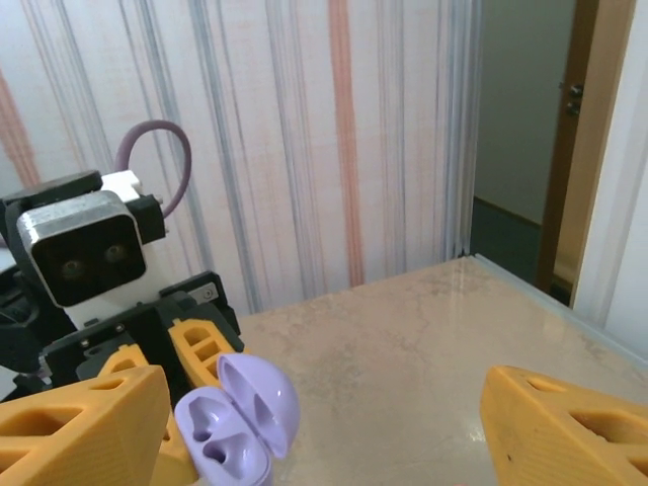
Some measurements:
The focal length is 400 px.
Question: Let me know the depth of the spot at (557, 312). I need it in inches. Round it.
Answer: 26

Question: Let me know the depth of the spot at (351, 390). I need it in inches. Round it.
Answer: 22

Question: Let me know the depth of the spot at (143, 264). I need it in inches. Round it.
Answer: 8

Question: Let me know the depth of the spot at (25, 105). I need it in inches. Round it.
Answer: 23

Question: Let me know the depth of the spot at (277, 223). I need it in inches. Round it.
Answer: 30

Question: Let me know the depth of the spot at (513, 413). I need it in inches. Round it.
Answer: 3

